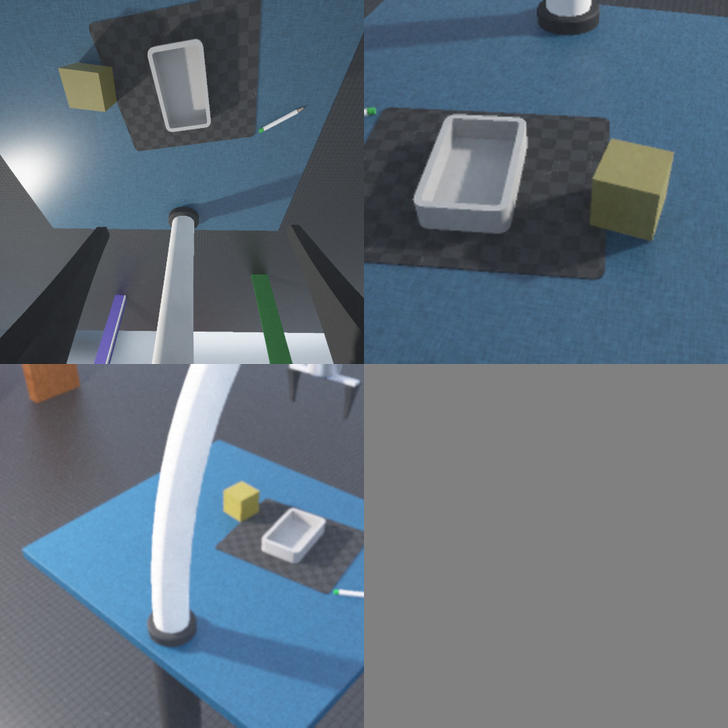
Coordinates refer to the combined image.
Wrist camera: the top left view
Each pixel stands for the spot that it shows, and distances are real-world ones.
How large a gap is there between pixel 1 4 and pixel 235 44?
1.160 feet

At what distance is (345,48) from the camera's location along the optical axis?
293 millimetres

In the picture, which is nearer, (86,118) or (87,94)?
(87,94)

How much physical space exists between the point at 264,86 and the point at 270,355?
7.406 feet

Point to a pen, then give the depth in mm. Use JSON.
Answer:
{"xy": [280, 120], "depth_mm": 366}

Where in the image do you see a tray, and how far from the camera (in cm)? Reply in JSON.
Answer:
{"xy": [181, 84], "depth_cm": 34.6}

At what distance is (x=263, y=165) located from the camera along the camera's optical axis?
1.453 feet

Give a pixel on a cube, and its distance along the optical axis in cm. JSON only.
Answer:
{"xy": [88, 86], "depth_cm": 31.1}

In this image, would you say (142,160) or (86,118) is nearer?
(86,118)

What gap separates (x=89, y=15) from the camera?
303 mm

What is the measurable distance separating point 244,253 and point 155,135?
1.901 m

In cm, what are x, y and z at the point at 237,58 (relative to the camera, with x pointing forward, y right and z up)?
(31.6, 9.4, 20.7)

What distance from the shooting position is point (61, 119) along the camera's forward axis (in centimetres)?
41.3

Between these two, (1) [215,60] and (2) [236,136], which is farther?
(2) [236,136]

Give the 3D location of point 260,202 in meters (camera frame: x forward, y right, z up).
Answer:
(0.518, 0.217, -0.057)

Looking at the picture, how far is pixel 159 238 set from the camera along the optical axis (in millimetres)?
1886

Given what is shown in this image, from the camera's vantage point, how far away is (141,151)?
44.5 cm

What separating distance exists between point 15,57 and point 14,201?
69.02 inches

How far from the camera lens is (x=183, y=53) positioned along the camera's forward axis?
0.317m

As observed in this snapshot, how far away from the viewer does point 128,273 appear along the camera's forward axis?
2360 millimetres
